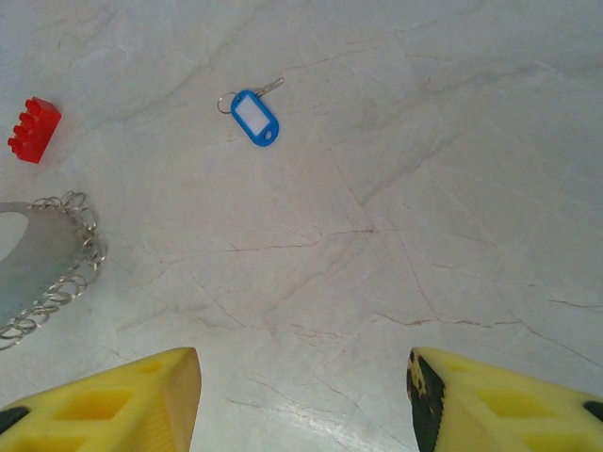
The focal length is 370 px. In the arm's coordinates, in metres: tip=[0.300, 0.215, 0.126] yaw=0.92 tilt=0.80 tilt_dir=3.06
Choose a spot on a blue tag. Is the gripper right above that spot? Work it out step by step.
Blue tag: at (254, 117)
Spot straight below the gripper: (410, 330)
Error right in the picture ≈ -0.095 m
Error up in the picture ≈ 0.140 m
Picture right, in the arm's axes = (cos(yaw), sin(yaw)) = (cos(0.92), sin(0.92)) = (0.606, 0.796)
Picture up, in the arm's axes = (-sin(yaw), cos(yaw)) = (-0.796, 0.606)
Move = error right · picture right + error up · picture up = -0.095 · (0.606, 0.796) + 0.140 · (-0.796, 0.606) = (-0.169, 0.009) m
Goal = tip + move = (0.300, 0.215) + (-0.169, 0.009) = (0.131, 0.224) m
Length of the move = √((-0.169)² + 0.009²) = 0.169 m
Lined up (within 0.02 m)? 0.169 ≥ 0.02, so no
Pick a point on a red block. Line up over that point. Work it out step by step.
Red block: at (34, 130)
Spot straight below the gripper: (410, 330)
Error right in the picture ≈ -0.375 m
Error up in the picture ≈ 0.194 m
Picture right, in the arm's axes = (cos(yaw), sin(yaw)) = (cos(0.92), sin(0.92)) = (0.606, 0.796)
Picture up, in the arm's axes = (-sin(yaw), cos(yaw)) = (-0.796, 0.606)
Move = error right · picture right + error up · picture up = -0.375 · (0.606, 0.796) + 0.194 · (-0.796, 0.606) = (-0.382, -0.181) m
Goal = tip + move = (0.300, 0.215) + (-0.382, -0.181) = (-0.082, 0.034) m
Length of the move = √((-0.382)² + (-0.181)²) = 0.423 m
Lined up before the move (within 0.02 m)? 0.423 ≥ 0.02, so no
